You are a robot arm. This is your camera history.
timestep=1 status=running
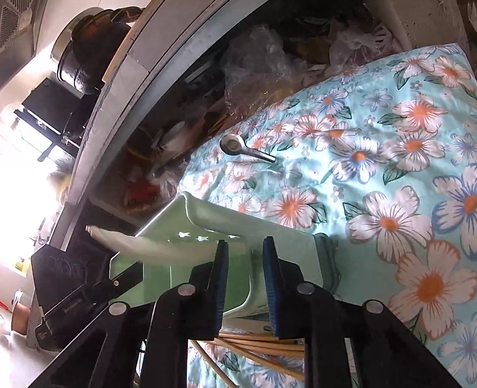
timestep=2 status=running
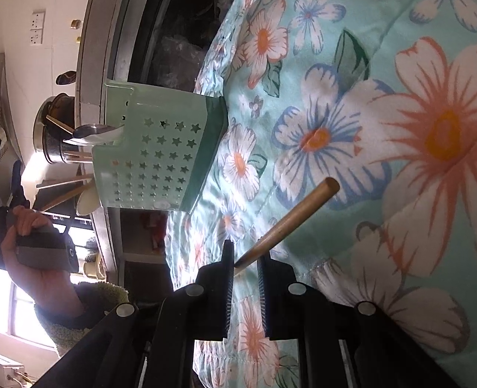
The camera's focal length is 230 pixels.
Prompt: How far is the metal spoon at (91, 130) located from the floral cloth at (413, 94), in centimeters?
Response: 24.3

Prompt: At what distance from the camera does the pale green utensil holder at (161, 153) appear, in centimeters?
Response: 23.5

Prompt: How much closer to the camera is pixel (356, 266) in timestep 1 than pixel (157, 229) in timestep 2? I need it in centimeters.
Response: 109.4

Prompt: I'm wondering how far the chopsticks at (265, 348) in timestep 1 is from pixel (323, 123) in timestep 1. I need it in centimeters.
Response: 28.8

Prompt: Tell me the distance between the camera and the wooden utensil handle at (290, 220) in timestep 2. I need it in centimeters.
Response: 7.5

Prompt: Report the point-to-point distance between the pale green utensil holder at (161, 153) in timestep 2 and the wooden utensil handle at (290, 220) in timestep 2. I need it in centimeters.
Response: 19.6

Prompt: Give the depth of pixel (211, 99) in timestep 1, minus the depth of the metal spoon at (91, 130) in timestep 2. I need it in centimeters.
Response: 63.2

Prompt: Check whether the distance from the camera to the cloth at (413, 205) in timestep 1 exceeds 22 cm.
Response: No

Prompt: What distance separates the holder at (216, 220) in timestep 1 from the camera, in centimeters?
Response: 12.5

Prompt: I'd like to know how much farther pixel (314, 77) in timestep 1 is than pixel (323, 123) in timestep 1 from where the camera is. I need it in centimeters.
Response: 20.0

